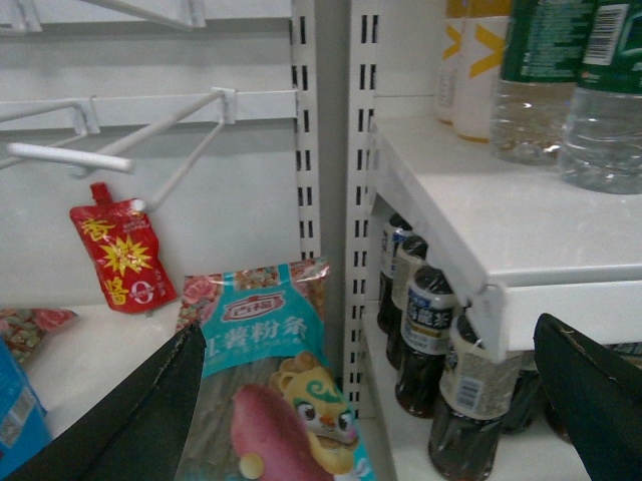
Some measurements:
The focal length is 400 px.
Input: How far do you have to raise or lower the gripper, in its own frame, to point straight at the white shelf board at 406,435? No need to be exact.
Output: Down by 328 millimeters.
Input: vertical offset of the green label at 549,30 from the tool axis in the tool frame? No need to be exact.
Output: Up by 62 millimeters.
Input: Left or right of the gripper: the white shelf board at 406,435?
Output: Right.
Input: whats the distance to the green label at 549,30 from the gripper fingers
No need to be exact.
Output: 276 millimeters.
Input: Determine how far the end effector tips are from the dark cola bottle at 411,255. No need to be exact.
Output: 349 millimeters.
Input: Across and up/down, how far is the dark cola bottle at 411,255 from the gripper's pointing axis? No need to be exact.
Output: Right by 83 millimeters, down by 158 millimeters.
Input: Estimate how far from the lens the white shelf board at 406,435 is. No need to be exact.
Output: 438 millimeters.
